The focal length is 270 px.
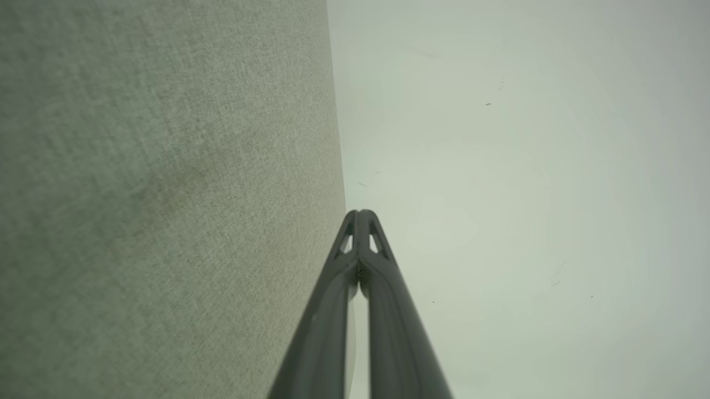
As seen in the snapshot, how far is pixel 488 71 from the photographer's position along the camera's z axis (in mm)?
403

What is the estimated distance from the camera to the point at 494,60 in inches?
15.60

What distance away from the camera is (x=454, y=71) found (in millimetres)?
412

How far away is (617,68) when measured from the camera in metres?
0.40

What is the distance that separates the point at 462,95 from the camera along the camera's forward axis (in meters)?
0.42

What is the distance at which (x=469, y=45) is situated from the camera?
1.297 ft

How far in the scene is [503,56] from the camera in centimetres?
39.2

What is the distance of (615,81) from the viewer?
401 millimetres
